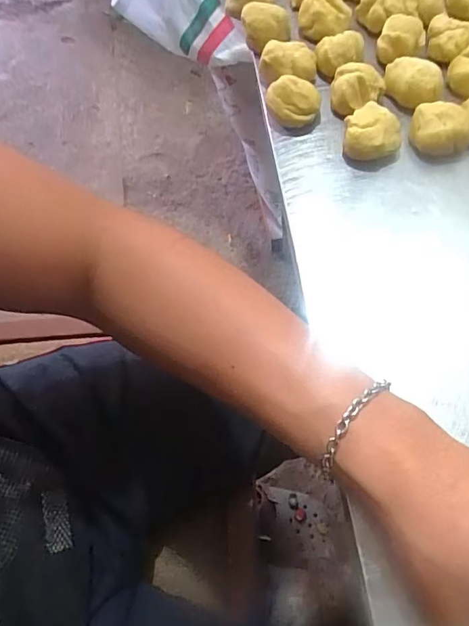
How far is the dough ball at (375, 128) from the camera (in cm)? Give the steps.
Edges: (371, 101), (371, 163)
Real size: about 4.9 cm
Apparent size = 163 - 101 = 62 px
Focal length: about 480 px
Depth = focal length * real size / apparent size = 480 * 4.9 / 62 = 37.9 cm
